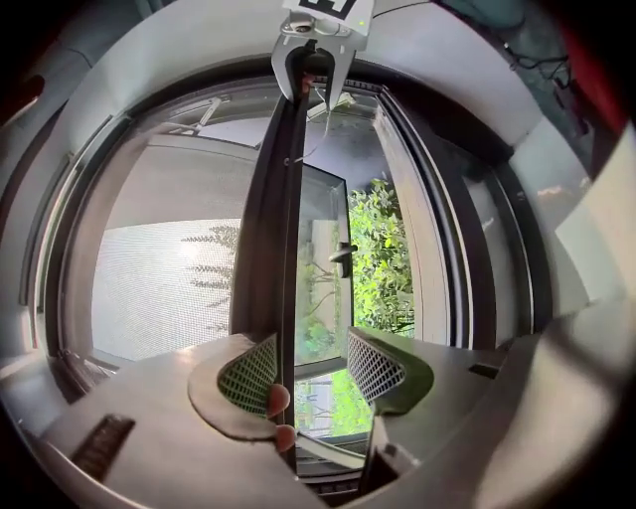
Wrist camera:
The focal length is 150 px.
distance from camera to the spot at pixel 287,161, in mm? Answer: 143mm
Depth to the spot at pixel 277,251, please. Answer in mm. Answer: 123mm
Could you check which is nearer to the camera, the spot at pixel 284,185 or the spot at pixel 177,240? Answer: the spot at pixel 284,185
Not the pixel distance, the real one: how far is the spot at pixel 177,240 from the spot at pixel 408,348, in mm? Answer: 442mm
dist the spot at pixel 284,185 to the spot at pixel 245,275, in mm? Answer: 91mm
